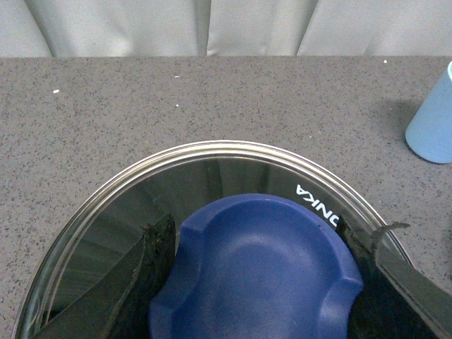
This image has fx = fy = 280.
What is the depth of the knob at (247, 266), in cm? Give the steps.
Real size ≈ 5.1 cm
Edges: (174, 266), (357, 266)
Size in the image = 357 − 174 = 183 px
Depth = focal length × real size / size in the image = 280 × 5.1 / 183 = 7.8 cm
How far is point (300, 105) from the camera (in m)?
0.330
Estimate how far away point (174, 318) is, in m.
0.068
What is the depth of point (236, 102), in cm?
32.5
